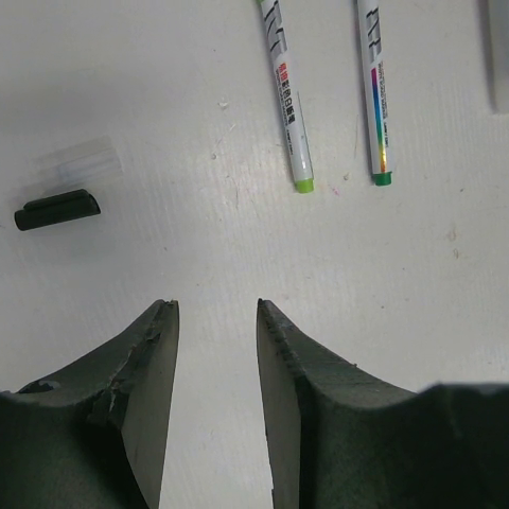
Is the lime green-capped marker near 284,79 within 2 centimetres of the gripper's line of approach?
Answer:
No
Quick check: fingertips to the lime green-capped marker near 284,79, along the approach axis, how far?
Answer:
13.0 centimetres
